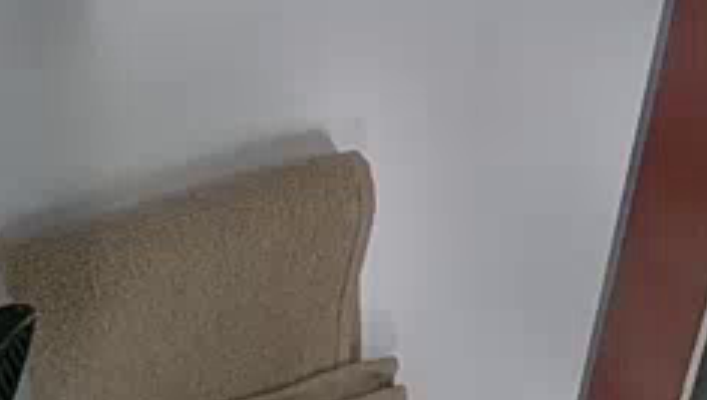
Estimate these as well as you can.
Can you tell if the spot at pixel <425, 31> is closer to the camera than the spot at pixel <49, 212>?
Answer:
No
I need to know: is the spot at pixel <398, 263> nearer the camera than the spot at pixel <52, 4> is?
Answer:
No
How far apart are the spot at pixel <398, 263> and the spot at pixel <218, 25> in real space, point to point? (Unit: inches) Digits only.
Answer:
7.6
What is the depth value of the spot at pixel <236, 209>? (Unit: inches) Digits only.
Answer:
11.4
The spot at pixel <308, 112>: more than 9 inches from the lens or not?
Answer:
Yes
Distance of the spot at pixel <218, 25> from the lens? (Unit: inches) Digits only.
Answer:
10.6
